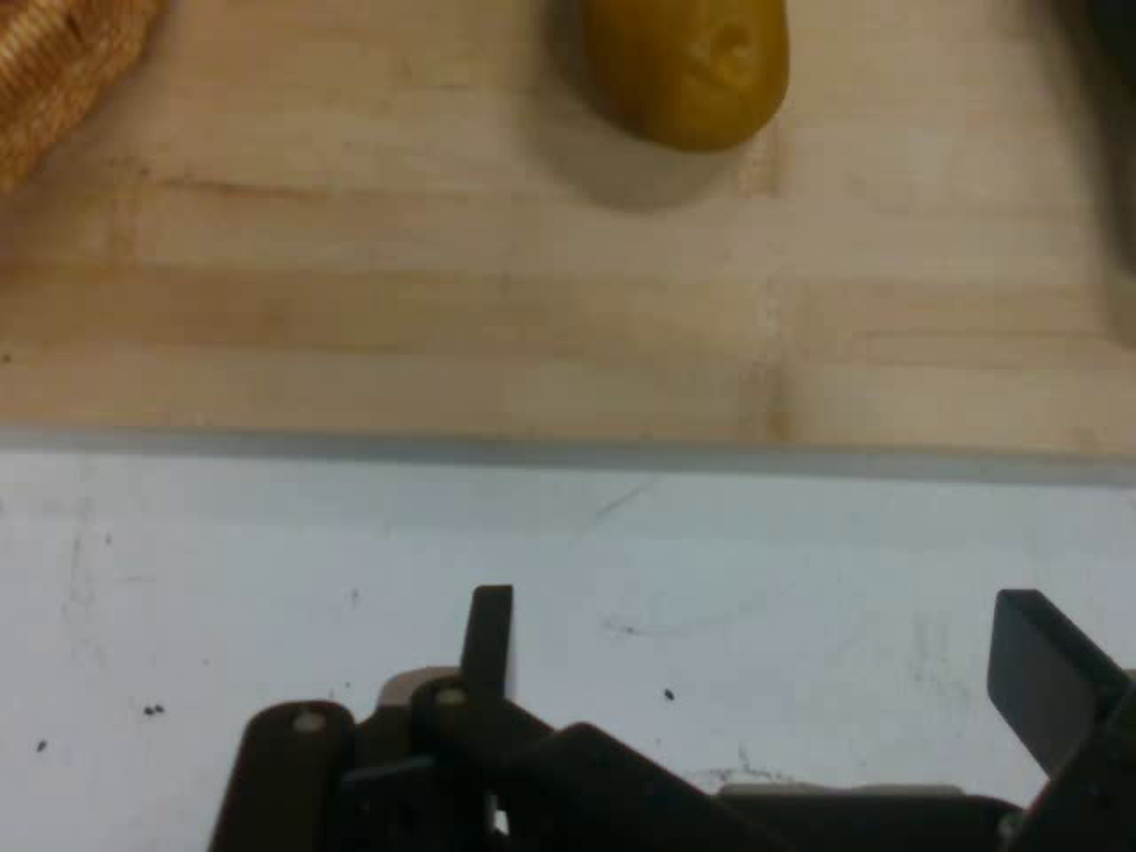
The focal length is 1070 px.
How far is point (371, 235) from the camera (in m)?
0.312
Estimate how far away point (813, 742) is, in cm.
28.3
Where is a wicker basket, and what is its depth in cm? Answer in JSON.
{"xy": [64, 48], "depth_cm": 27.6}
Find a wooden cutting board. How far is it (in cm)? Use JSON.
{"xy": [364, 217], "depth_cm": 31.3}
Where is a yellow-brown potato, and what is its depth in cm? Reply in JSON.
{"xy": [693, 71], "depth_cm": 27.5}
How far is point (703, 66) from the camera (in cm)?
27.4
